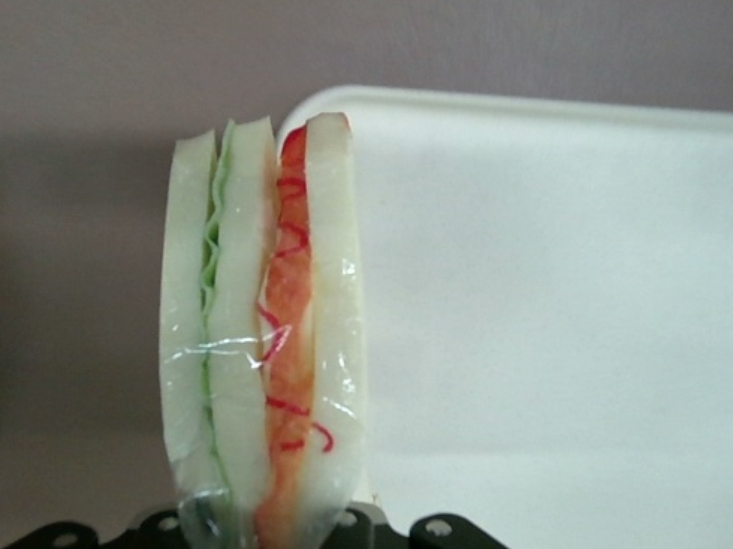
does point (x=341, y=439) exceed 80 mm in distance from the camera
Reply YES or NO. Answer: YES
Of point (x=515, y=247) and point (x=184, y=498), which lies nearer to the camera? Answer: Point (x=184, y=498)
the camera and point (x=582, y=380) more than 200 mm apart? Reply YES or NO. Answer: YES
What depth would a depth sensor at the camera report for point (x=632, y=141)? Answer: About 251 mm
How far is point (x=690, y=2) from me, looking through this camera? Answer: About 236 mm
